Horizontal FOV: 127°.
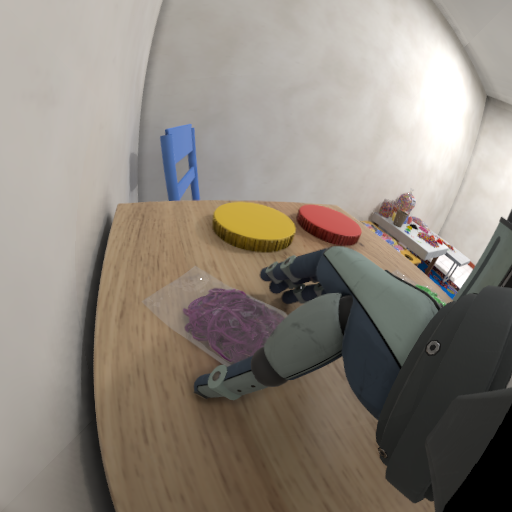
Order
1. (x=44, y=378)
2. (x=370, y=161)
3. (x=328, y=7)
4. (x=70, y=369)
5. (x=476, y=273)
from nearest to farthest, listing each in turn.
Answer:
(x=44, y=378) → (x=70, y=369) → (x=476, y=273) → (x=328, y=7) → (x=370, y=161)

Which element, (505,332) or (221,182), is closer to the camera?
(505,332)

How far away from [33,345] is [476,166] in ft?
13.619

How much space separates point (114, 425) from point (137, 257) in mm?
154

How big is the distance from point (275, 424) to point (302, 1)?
59.54 inches

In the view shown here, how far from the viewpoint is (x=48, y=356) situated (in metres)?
0.073

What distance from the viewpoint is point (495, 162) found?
1.781 metres

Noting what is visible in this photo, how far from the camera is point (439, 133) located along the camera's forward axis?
158.1 cm

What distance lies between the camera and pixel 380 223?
5.754 ft

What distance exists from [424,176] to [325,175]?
1.432m

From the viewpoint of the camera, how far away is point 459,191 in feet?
8.034

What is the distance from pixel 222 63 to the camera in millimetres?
773

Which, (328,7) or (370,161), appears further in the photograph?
(370,161)

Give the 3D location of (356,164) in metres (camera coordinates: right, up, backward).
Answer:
(0.707, 0.644, -1.427)

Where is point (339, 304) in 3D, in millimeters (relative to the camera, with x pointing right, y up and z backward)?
(30, -17, -78)

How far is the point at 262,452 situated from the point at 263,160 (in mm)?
1238

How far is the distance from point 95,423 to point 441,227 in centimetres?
415.8

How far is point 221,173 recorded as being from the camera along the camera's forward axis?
1117mm

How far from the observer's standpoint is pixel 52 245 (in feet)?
0.320

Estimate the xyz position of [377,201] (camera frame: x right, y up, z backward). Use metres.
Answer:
(1.047, 0.469, -1.756)

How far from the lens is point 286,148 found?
116.9 cm

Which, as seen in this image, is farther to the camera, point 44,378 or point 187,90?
point 187,90

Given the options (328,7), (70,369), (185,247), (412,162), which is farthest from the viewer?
(412,162)
